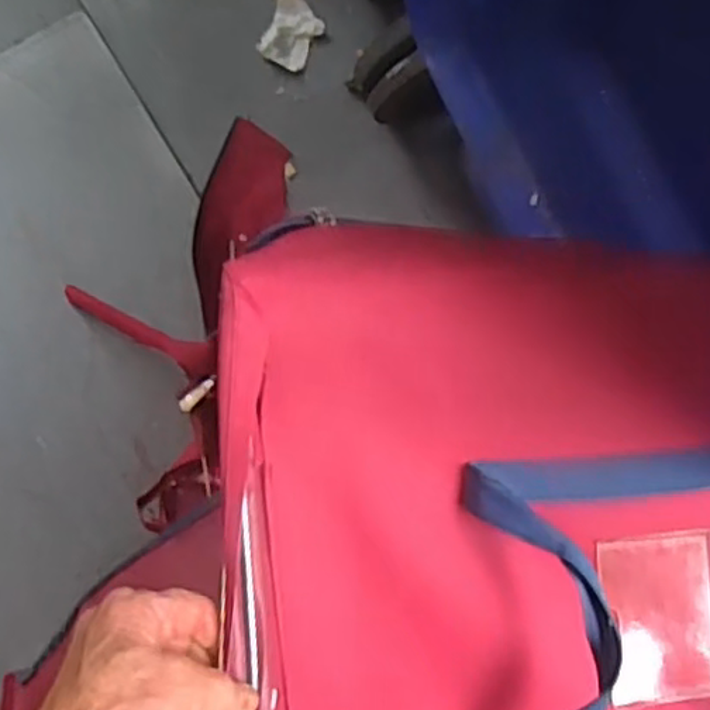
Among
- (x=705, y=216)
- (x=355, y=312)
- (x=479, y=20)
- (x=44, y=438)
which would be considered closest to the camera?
(x=355, y=312)

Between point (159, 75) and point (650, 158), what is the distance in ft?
2.178

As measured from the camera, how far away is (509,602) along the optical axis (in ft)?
1.539

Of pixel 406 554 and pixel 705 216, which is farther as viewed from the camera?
pixel 705 216

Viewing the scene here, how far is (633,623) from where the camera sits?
0.480 meters

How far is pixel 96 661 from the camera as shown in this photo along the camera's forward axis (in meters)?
0.357

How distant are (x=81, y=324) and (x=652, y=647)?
2.435 feet

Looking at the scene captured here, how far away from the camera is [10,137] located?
39.88 inches

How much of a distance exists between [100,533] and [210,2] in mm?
655

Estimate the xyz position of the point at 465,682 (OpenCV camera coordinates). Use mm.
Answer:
(60, 178, 472)

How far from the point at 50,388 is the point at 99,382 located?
5.9cm

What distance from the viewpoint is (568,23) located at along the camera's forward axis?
1.892 feet

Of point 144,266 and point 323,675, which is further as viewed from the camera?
point 144,266

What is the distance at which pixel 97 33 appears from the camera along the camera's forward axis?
1038 mm

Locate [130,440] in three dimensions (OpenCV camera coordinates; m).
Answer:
(-0.261, 0.099, 0.994)

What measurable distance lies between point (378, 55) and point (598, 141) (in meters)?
0.394

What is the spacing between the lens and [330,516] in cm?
45.8

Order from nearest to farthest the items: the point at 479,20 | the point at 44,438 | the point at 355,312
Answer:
the point at 355,312 → the point at 479,20 → the point at 44,438

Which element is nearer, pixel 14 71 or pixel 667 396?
pixel 667 396

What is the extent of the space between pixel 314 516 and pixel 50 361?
649 millimetres

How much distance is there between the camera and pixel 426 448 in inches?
18.24

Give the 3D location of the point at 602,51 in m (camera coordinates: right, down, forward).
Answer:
(0.161, -0.198, 0.570)

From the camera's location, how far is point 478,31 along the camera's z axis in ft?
2.102
